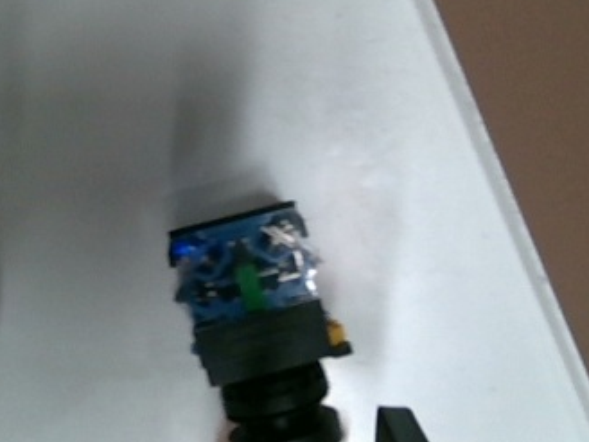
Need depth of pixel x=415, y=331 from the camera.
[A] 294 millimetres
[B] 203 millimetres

B

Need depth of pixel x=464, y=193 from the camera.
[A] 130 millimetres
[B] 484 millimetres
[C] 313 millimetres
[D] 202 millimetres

D

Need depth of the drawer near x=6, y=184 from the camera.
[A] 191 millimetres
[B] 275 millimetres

A

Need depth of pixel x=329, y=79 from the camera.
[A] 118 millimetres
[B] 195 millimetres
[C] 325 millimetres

B

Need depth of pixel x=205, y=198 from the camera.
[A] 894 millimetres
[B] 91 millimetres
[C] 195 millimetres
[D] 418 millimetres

C

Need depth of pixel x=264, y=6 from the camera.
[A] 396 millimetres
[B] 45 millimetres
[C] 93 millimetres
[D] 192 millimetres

D

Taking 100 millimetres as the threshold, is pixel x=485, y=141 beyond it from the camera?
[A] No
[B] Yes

B

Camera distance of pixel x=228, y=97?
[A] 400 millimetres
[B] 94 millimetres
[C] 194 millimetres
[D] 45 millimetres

C

